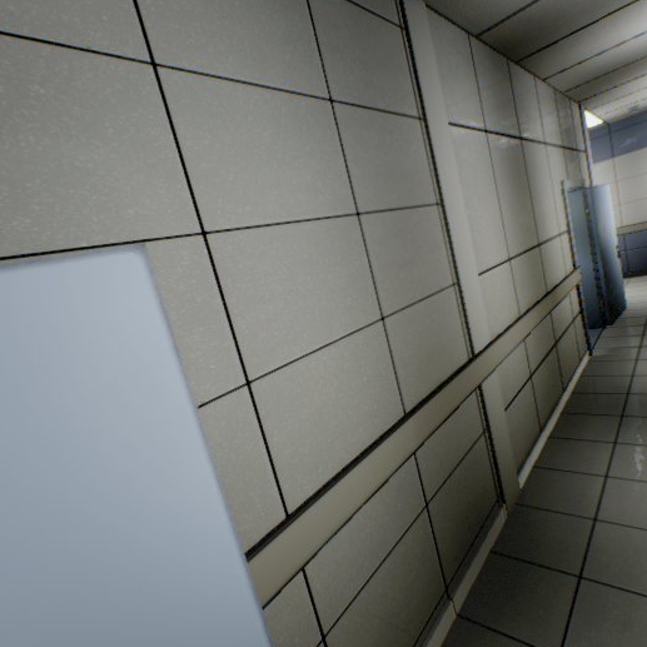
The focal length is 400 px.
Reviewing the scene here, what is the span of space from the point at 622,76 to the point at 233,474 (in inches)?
268

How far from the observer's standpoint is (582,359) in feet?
15.8

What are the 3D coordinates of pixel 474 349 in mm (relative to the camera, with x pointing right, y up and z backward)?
(958, -171, -2545)

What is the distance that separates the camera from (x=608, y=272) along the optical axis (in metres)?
6.11

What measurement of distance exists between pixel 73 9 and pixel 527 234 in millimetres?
3654

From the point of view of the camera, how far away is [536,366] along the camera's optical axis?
354 centimetres

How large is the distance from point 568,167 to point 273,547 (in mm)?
5913

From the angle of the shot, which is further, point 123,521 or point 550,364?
point 550,364

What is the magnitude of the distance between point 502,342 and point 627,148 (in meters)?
8.47

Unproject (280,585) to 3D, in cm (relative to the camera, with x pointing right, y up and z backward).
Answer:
(-13, -83, -124)

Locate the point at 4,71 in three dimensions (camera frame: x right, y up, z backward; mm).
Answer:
(-710, 558, -896)

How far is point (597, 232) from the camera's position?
19.1 ft

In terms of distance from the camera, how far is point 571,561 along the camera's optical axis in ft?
7.29

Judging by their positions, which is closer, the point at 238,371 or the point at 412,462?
the point at 238,371

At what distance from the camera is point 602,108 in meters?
6.83

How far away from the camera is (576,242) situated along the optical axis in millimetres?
5941

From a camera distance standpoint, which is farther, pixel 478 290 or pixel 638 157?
pixel 638 157

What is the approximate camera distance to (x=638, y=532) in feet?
7.55

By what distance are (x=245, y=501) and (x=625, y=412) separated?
12.4 feet

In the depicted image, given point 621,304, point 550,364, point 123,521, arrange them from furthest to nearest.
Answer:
point 621,304 → point 550,364 → point 123,521

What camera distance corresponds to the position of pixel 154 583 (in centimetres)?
81

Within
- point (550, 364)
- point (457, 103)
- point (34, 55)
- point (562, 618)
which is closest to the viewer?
point (34, 55)

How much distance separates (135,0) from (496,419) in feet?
9.09
